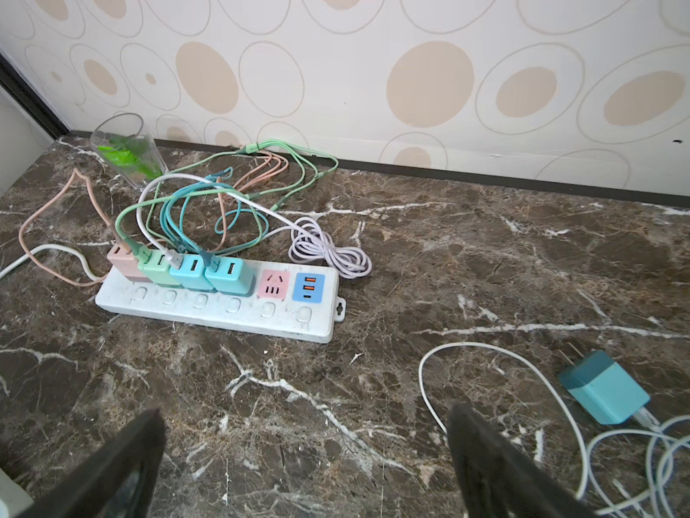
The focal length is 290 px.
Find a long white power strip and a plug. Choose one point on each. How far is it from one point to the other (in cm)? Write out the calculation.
Long white power strip: at (293, 304), depth ≈ 32.4 cm
Plug: at (597, 382), depth ≈ 25.3 cm
Difference across the image ≈ 27.5 cm
Depth difference = 32.4 − 25.3 = 7.1 cm
Total distance = √(difference across the image² + depth difference²) = √(27.5² + 7.1²) = 28.4 cm
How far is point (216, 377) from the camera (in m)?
0.325
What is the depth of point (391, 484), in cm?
25.8
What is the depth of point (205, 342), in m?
0.348
